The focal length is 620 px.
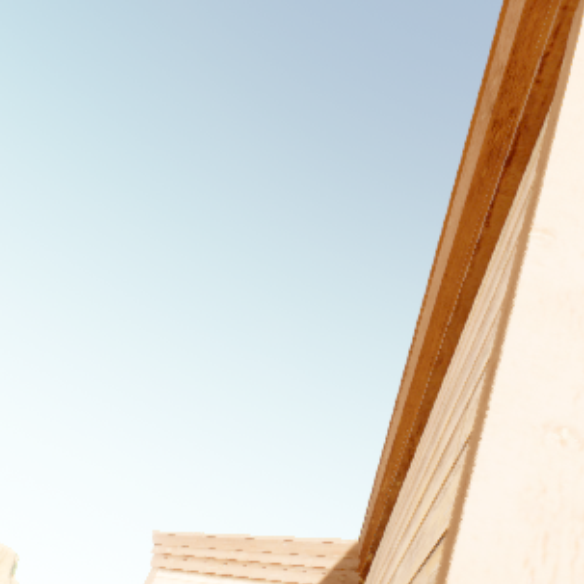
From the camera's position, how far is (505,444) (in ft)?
1.85

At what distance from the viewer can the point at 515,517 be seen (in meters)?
0.52

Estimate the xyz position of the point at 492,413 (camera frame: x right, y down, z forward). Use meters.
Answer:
(0.20, 0.12, 0.58)

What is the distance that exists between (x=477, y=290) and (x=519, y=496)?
160 centimetres

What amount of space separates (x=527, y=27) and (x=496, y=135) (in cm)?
32

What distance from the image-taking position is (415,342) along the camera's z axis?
10.5ft

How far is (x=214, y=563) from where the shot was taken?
27.1ft

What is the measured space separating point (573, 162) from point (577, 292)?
22 cm

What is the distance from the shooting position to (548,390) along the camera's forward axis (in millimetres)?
598

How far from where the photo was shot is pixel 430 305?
2.80 metres

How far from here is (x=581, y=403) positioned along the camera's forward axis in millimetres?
587

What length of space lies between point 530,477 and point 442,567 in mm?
158

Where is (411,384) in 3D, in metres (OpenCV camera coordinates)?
(0.66, 0.52, 3.27)

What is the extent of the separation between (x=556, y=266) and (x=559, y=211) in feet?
0.30

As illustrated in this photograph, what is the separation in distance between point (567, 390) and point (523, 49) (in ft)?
4.23

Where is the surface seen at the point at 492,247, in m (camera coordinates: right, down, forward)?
(0.63, -0.13, 1.89)

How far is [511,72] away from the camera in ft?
5.95

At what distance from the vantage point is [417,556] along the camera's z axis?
119 cm
